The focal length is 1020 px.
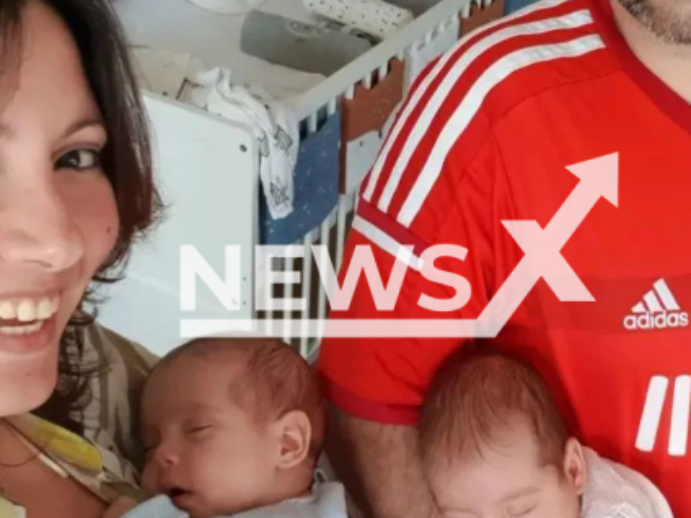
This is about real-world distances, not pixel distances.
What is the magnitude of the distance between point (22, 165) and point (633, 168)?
0.66 m

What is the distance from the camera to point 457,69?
3.73 feet

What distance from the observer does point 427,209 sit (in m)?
1.10

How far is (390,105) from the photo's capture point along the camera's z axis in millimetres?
2171

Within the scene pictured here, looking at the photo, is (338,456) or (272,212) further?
(272,212)

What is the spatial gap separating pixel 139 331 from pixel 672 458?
4.16 feet

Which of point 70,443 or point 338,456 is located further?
point 338,456

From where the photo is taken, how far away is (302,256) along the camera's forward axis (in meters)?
2.09

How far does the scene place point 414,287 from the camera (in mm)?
1091

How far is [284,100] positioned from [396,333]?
2.91ft

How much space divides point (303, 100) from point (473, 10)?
74 cm

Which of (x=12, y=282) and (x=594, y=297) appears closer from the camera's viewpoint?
(x=12, y=282)

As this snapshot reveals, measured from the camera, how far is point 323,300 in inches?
88.9

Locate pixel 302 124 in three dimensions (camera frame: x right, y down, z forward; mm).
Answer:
(-82, -257, 1953)

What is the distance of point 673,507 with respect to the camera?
1.16 meters

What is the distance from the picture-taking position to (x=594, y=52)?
115cm

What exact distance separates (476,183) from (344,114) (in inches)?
38.9

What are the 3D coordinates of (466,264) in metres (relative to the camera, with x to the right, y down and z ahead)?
(0.13, 0.01, 1.11)

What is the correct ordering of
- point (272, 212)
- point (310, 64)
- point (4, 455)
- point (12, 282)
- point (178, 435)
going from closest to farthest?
point (12, 282) < point (4, 455) < point (178, 435) < point (272, 212) < point (310, 64)

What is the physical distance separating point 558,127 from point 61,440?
600 millimetres

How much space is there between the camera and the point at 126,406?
1.11m

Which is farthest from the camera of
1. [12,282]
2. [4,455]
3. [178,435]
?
[178,435]

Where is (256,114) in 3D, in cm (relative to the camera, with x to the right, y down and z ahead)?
(-15, -25, 179)
